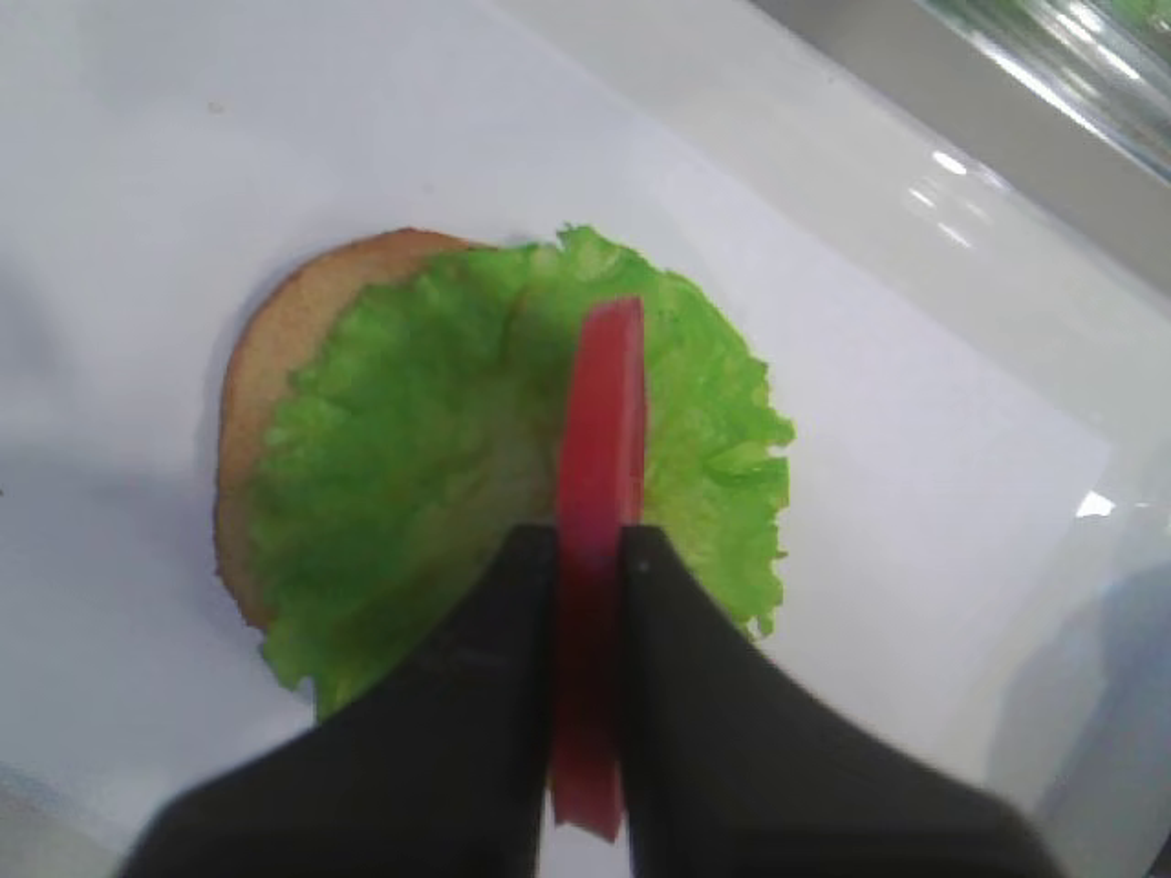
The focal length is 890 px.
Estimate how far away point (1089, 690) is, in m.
0.228
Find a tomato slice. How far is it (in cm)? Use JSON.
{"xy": [601, 494], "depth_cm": 11.2}
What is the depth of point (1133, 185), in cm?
20.5
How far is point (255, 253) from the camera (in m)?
0.195
